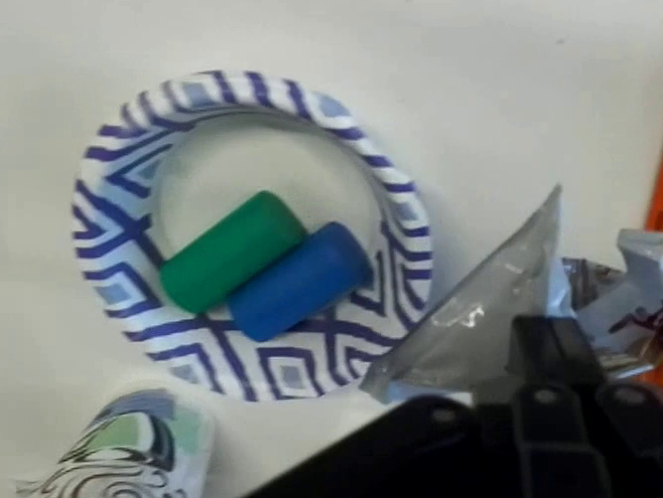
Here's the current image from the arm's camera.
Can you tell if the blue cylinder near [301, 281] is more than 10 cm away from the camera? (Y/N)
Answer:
Y
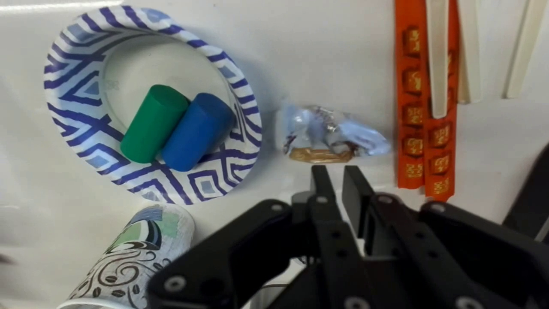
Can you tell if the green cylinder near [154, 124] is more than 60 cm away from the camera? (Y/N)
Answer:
N
